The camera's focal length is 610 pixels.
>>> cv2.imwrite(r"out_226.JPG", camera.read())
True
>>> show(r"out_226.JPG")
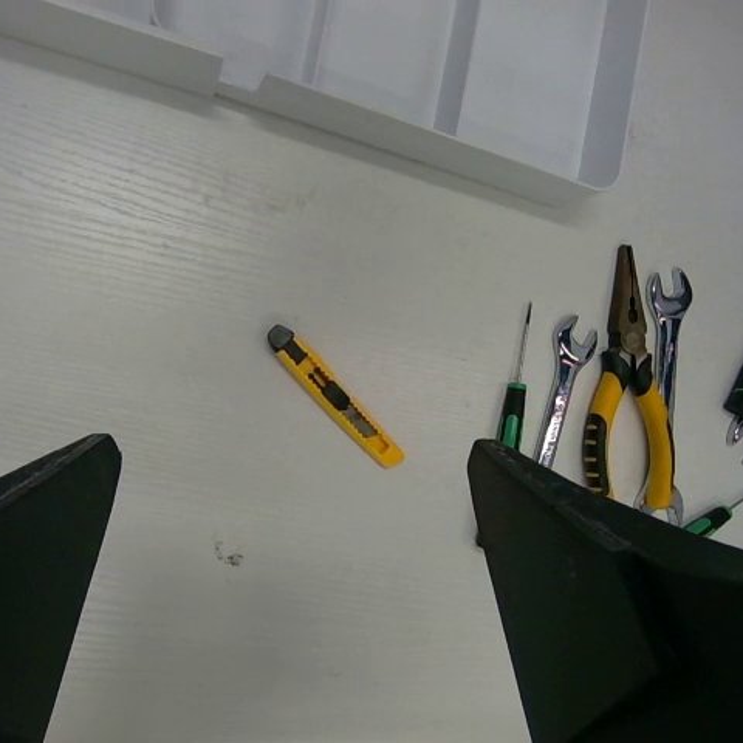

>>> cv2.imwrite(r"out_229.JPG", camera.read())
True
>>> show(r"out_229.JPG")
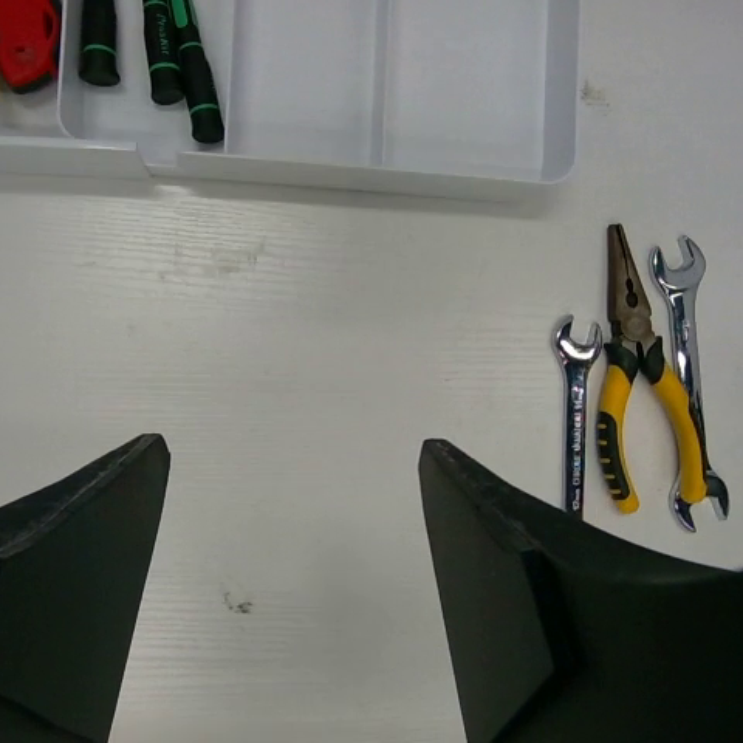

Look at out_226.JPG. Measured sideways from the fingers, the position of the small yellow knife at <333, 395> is 0.6 in right.
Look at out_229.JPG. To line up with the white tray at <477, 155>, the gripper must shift right.
